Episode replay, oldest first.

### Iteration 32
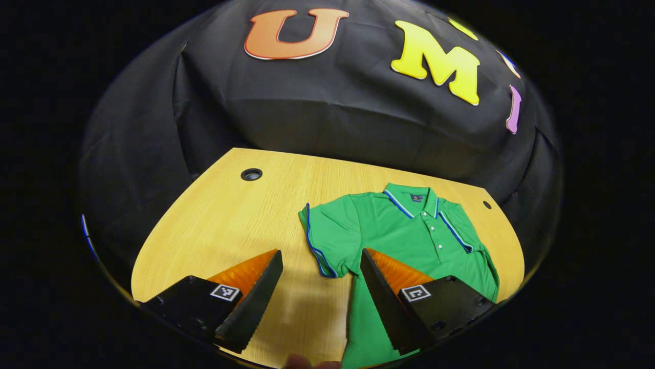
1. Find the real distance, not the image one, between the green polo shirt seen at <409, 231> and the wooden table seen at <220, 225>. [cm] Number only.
16.6
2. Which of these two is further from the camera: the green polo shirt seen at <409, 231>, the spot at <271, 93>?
spot at <271, 93>
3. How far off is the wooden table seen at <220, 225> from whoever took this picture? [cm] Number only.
11.4
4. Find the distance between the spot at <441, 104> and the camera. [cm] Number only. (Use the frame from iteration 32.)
16.2
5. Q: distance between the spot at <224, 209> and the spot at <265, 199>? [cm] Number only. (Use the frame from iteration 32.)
4.1

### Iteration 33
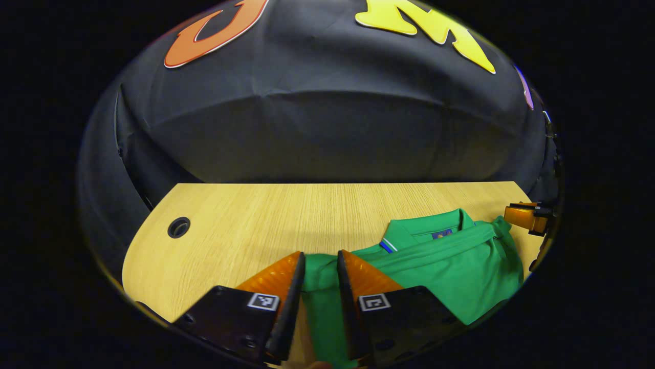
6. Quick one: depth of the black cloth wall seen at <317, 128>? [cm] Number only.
23.3
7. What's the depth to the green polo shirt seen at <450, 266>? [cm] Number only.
12.9
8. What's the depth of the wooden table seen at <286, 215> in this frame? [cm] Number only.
22.4
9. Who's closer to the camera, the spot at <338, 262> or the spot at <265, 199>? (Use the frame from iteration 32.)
spot at <338, 262>
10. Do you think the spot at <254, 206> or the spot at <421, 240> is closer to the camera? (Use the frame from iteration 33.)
spot at <421, 240>
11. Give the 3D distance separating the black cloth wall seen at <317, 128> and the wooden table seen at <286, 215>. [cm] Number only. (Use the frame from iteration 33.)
15.3
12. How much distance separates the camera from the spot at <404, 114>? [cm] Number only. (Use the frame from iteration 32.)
18.1
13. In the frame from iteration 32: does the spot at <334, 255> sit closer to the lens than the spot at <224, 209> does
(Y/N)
Y
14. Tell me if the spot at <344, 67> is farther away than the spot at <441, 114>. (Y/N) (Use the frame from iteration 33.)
N
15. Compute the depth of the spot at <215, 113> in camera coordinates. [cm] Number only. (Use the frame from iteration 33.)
20.1
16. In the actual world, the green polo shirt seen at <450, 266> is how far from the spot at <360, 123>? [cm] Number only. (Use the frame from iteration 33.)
25.6
